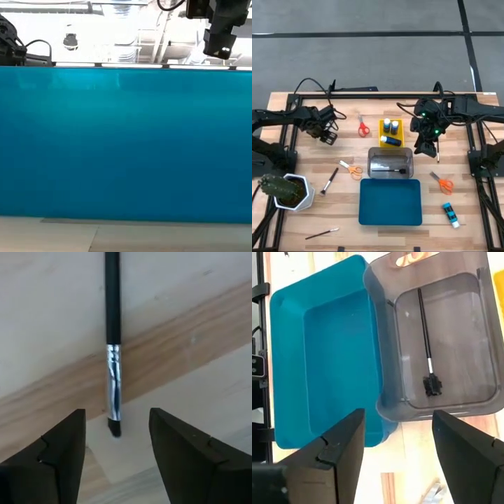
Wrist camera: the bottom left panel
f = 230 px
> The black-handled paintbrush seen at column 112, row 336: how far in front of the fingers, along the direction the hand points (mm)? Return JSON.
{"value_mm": 18}
